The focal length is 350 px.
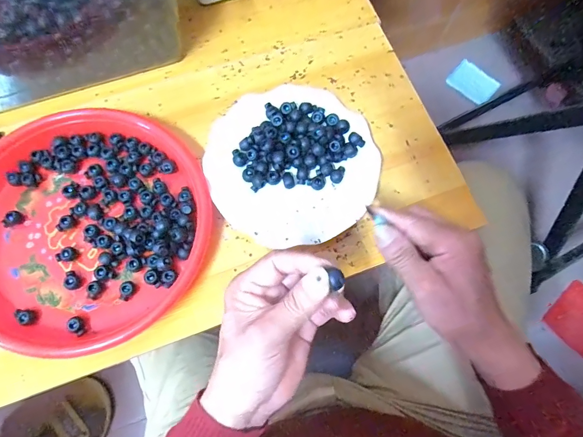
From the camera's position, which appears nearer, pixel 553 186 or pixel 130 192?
pixel 130 192

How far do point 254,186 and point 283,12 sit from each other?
255 mm

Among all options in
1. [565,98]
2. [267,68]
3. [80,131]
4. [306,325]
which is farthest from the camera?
[565,98]

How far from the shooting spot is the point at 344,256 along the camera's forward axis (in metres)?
0.377

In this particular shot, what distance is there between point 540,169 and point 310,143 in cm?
95.8

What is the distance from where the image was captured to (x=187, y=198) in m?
0.375

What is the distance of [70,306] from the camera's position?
34.1cm

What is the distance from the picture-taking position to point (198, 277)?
0.357m

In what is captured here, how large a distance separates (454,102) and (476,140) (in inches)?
5.58

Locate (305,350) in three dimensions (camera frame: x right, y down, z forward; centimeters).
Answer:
(1.1, 10.5, 27.3)

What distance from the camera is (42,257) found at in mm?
355

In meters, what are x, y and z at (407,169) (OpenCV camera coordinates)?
(0.133, -0.055, 0.412)

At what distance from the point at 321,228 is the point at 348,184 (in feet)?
0.210

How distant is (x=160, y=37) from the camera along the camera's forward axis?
41.8 centimetres

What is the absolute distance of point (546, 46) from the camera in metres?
0.879

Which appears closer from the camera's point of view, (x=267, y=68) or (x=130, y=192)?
(x=130, y=192)

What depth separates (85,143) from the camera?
39.3 cm

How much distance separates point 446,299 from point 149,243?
0.903 ft

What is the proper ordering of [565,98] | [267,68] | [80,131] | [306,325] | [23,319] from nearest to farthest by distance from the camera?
1. [306,325]
2. [23,319]
3. [80,131]
4. [267,68]
5. [565,98]

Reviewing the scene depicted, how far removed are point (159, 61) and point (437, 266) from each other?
0.396 metres

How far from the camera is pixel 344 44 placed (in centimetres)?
46.6

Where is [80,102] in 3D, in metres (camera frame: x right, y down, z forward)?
(-0.254, -0.138, 0.428)

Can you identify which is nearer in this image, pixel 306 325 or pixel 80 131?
pixel 306 325
